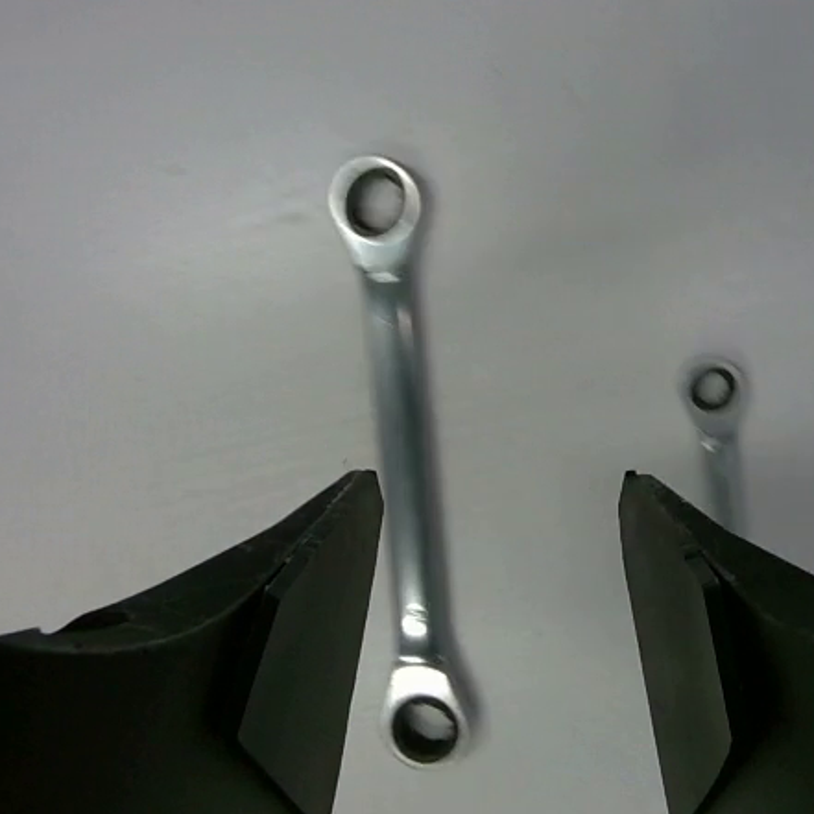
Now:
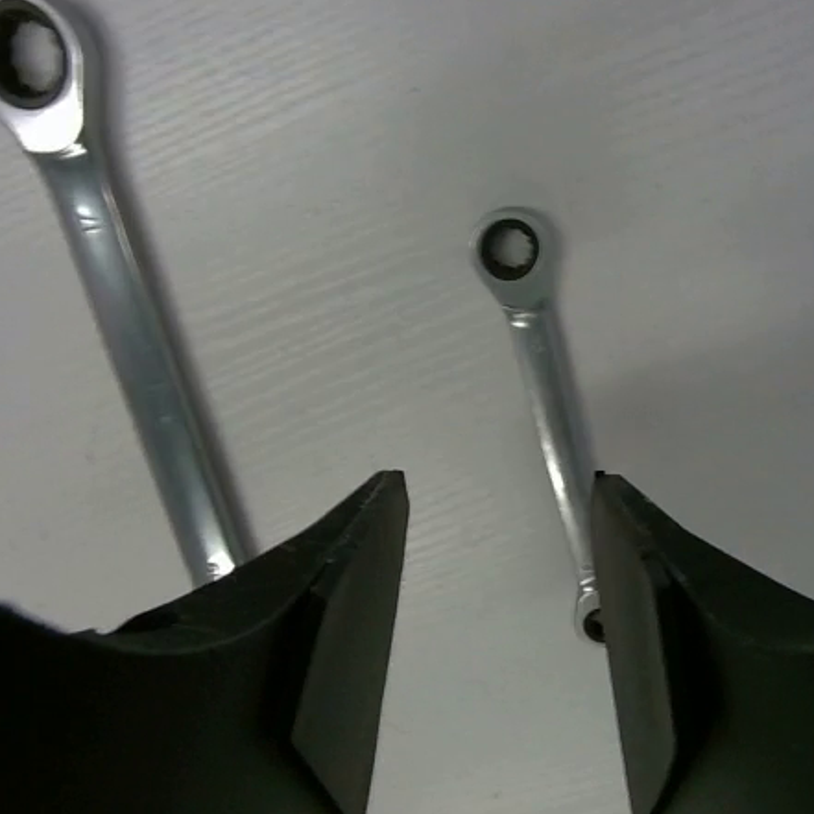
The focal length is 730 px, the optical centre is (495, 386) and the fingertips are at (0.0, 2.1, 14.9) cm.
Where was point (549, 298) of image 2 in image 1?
[734, 432]
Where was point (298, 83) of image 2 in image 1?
[562, 243]
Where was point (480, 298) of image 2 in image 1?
[680, 422]
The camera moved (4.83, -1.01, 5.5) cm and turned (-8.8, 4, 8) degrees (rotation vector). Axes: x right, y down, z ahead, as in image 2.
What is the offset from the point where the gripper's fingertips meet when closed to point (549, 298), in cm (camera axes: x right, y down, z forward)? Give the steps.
In image 1: (734, 432)
Lens distortion: small
With the camera's turn undone = (734, 432) rotated by (8.8, -4, -8) degrees = (676, 290)
Parallax in x = 676 - 549 = 127 px
Pixels from centre = 676 - 495 = 181 px
Depth = (focal length * move right - pixels from centre * move ahead) / parallax = (730 * 4.83 - 181 * 5.5) / 127 = (3525.9 - 995.5) / 127 = 2530.4 / 127 = 19.9 cm
Right of the camera = (x - centre x) * depth / focal length = (549 - 495) * 19.9 / 730 = 1.5 cm
Down from the camera = (y - centre y) * depth / focal length = (298 - 386) * 19.9 / 730 = -2.4 cm
From the fingertips = (right, down, depth) - fingertips = (1.5, -2.4, 19.9) - (0.0, 2.1, 14.9) = (1.5, -4.5, 5.0) cm
Between the fingers? no
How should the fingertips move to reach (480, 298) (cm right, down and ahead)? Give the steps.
In image 1: (680, 422)
Lens distortion: small
With the camera's turn undone = (680, 422) rotated by (8.8, -4, -8) degrees = (623, 288)
Parallax in x = 623 - 480 = 143 px
Pixels from centre = 623 - 495 = 128 px
Depth = (focal length * move right - pixels from centre * move ahead) / parallax = (730 * 4.83 - 128 * 5.5) / 143 = (3525.9 - 704) / 143 = 2821.9 / 143 = 19.7 cm
Right of the camera = (x - centre x) * depth / focal length = (480 - 495) * 19.7 / 730 = -0.4 cm
Down from the camera = (y - centre y) * depth / focal length = (298 - 386) * 19.7 / 730 = -2.4 cm
From the fingertips = (right, down, depth) - fingertips = (-0.4, -2.4, 19.7) - (0.0, 2.1, 14.9) = (-0.4, -4.5, 4.8) cm
Between the fingers? no
